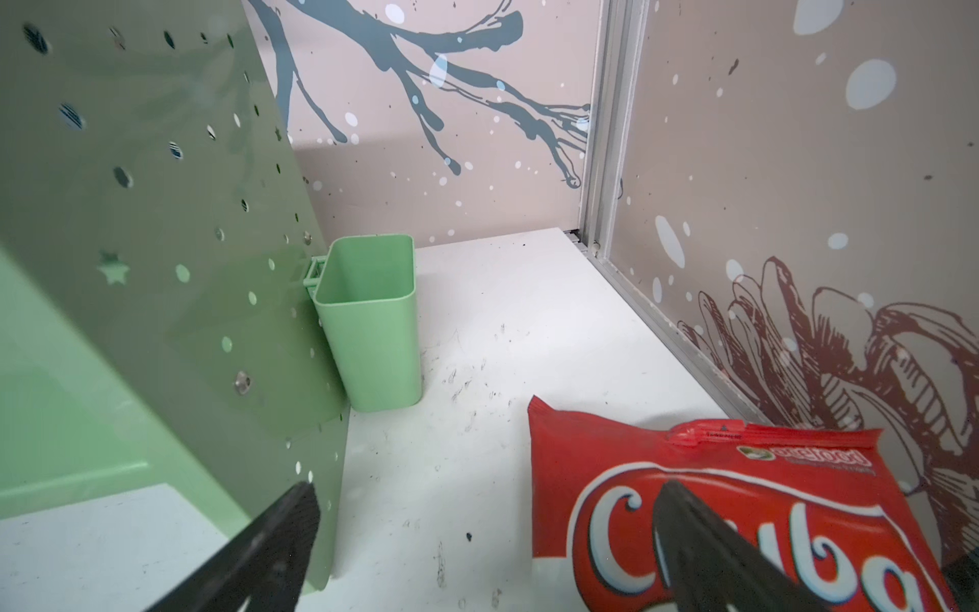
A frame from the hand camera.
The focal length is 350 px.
Down or up in the picture: which way must the small green plastic cup go to end up at the red crisp packet?
(a) up (b) down
(b) down

If the robot picked up the small green plastic cup, which horizontal direction would it need to carry it to reach the red crisp packet?
(a) right (b) left
(a) right

Is the small green plastic cup narrow enough to grasp if the fingers open to 140 mm?
(a) No (b) Yes
(b) Yes

From the camera's point of view, does the red crisp packet need to move closer or farther to get to the small green plastic cup?
(a) farther (b) closer
(a) farther

